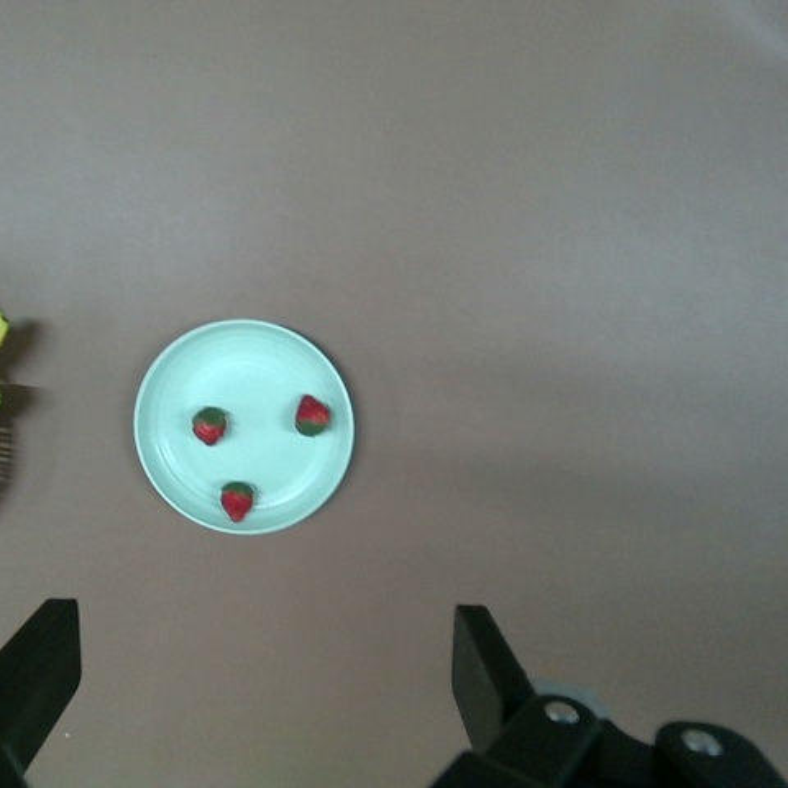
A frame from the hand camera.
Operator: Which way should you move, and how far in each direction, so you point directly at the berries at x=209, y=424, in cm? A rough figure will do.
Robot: Left by 8 centimetres / up by 1 centimetre.
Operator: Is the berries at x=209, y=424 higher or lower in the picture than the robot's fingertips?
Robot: The berries at x=209, y=424 is higher in the picture.
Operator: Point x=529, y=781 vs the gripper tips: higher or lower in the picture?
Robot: In the picture, point x=529, y=781 appears lower than the gripper tips.
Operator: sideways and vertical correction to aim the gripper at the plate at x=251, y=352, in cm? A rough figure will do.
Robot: Left by 4 centimetres / up by 7 centimetres.
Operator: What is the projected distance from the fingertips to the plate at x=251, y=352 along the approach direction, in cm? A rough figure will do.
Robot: Approximately 43 centimetres.
